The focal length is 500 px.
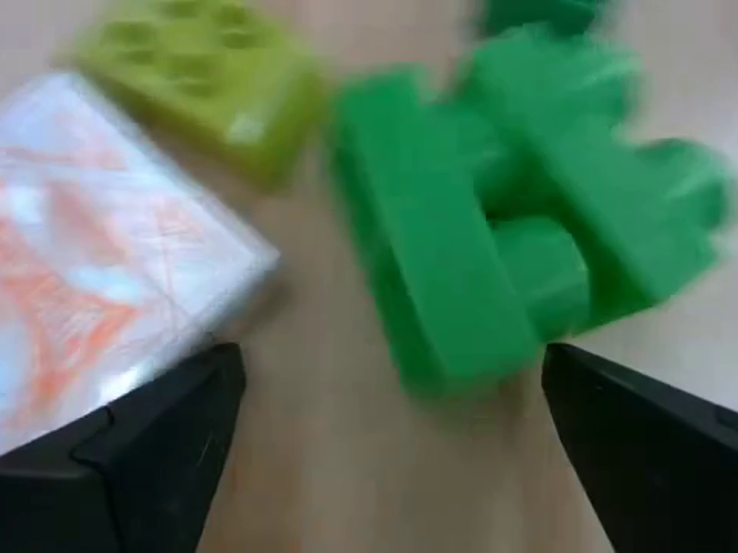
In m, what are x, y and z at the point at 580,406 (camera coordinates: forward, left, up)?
(0.093, -0.039, -0.024)

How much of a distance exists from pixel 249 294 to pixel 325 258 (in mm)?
24

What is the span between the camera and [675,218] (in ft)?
0.307

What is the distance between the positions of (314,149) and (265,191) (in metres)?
0.016

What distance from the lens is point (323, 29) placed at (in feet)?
0.455

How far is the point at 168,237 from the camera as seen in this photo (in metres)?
0.097

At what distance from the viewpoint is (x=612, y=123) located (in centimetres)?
10.0

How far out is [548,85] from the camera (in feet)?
0.329

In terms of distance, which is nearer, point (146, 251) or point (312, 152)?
point (146, 251)

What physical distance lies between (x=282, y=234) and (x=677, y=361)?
0.326 ft

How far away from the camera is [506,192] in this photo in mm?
100

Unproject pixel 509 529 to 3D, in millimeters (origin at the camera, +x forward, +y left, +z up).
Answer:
(105, -30, -54)

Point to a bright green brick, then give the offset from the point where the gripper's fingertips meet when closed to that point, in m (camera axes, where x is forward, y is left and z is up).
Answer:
(520, 261), offset (-0.020, -0.020, 0.023)

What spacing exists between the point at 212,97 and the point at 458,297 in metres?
0.067

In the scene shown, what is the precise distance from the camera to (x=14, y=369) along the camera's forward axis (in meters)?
0.086

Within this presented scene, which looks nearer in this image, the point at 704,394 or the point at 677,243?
the point at 677,243

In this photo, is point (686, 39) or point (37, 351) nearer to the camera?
point (37, 351)

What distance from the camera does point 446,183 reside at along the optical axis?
0.092m
